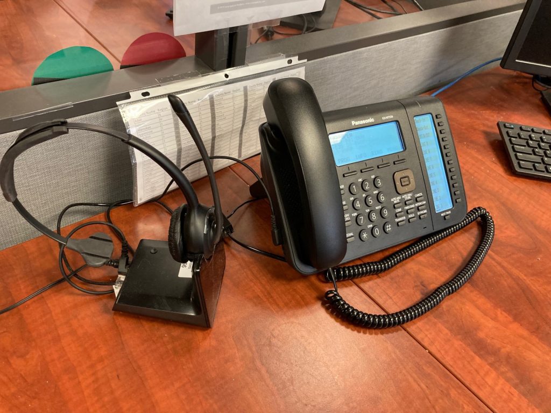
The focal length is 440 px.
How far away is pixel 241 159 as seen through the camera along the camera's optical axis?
796 mm

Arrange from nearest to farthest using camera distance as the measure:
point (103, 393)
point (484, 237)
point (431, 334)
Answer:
point (103, 393) → point (431, 334) → point (484, 237)

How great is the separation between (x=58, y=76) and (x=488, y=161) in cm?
78

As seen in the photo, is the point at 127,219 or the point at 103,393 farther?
the point at 127,219

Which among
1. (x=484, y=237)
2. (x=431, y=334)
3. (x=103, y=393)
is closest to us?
(x=103, y=393)

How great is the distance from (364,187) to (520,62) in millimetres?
582

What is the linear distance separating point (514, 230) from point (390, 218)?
0.84 ft

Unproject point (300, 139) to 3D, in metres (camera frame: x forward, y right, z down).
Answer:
(0.54, 0.03, -0.08)

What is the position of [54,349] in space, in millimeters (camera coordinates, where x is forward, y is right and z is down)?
(519, -262, 170)

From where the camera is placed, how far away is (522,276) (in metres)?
0.68

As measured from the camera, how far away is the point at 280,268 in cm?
65

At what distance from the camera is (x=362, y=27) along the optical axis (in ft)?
2.70

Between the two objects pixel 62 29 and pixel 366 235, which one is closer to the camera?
pixel 366 235

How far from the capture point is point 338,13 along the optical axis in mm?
895

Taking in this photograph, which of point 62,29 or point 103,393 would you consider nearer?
point 103,393

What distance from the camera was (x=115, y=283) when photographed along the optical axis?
57 cm

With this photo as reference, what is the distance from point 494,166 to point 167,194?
2.08 feet

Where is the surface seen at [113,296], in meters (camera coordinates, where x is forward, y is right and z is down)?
(0.58, -0.21, 0.12)

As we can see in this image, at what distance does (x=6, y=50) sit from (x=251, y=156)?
1.53ft

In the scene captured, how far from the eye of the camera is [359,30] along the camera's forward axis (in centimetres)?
81

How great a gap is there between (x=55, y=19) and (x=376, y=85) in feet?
2.15

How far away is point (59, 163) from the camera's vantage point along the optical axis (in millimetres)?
590

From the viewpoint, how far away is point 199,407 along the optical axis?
19.4 inches
